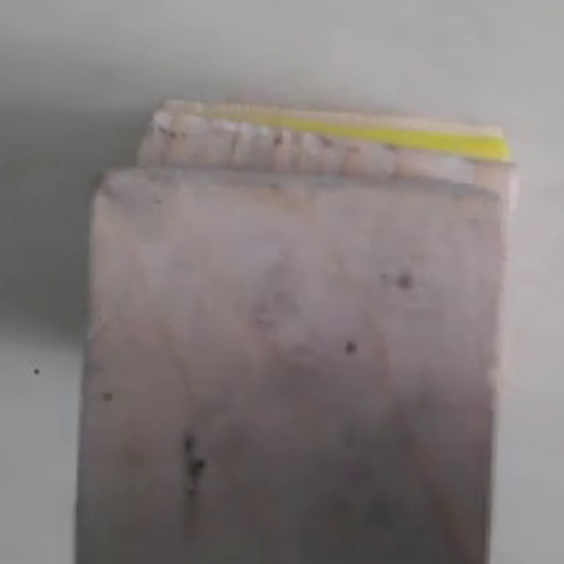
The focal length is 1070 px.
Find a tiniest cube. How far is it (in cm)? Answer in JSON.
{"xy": [287, 390], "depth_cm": 10.2}
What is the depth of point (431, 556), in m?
0.102
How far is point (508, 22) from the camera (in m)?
0.329
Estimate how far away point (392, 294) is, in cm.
10.1
